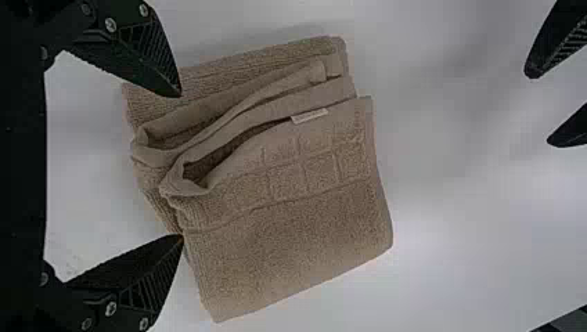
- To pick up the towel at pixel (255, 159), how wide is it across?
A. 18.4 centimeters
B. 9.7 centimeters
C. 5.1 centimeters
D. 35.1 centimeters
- A
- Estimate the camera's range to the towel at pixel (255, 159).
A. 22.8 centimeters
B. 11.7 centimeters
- A
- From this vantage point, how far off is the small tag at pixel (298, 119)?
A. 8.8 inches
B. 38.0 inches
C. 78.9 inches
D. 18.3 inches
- A
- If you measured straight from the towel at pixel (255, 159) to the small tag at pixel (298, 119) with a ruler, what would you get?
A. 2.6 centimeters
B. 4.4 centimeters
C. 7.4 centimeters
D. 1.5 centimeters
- B
